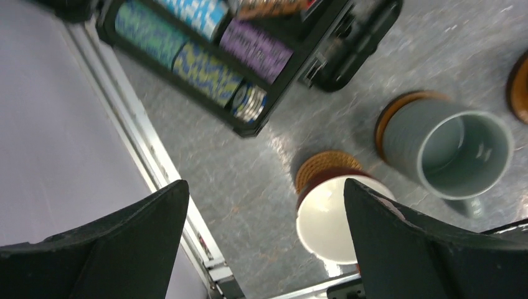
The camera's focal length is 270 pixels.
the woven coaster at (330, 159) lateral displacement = Right by 8 cm
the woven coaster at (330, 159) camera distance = 34 cm
